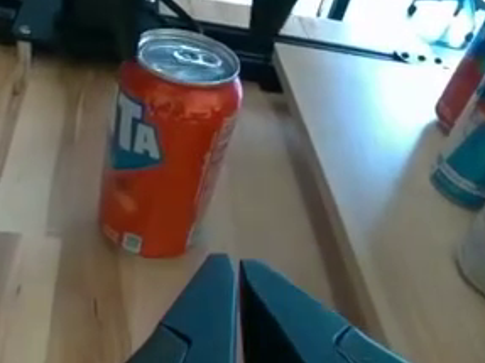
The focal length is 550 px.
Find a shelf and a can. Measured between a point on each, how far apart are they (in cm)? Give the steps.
Shelf: at (372, 184), depth ≈ 35.9 cm
Can: at (171, 142), depth ≈ 26.9 cm
Offset across the image ≈ 13.0 cm
Depth offset = 35.9 - 26.9 = 9.0 cm
Straight-line distance = √(offset across the image² + depth offset²) = √(13.0² + 9.0²) = 15.8 cm
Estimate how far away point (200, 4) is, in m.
0.634
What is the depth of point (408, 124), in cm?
42.9
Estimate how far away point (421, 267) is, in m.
0.307
